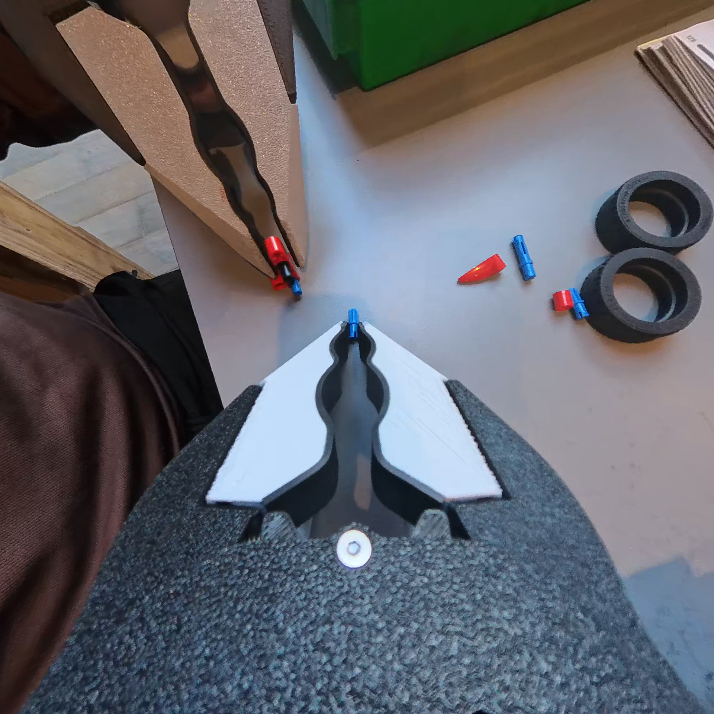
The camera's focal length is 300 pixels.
Which is the far one, the point at (296,483) or the point at (458,160)? The point at (458,160).
Figure out whether the point at (222,700) or the point at (552,305) is nearer the camera. The point at (222,700).
Along the viewing direction, how far away is the point at (325,267)? Roughly 16.3 cm.
